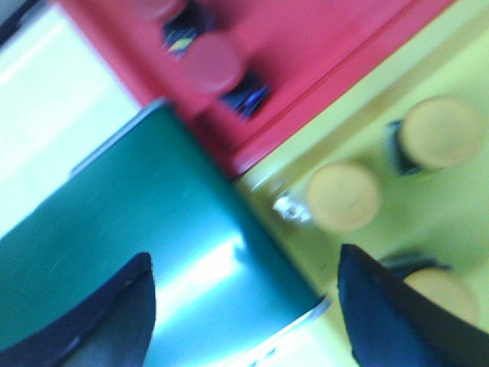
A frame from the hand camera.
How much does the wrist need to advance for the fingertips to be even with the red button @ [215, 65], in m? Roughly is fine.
~0.13 meters
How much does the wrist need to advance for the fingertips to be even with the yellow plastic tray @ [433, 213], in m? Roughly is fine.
~0.14 meters
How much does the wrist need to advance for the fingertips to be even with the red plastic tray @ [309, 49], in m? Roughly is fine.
~0.20 meters
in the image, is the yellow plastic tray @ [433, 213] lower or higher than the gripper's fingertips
Higher
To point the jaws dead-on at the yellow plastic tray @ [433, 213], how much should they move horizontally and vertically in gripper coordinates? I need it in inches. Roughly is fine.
5 inches right; 2 inches down
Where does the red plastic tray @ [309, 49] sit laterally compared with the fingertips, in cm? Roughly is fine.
5 centimeters right
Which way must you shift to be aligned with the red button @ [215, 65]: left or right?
Left
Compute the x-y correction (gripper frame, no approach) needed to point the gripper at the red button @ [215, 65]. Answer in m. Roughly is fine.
0.02 meters left; 0.05 meters up
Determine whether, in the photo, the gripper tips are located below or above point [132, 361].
Above
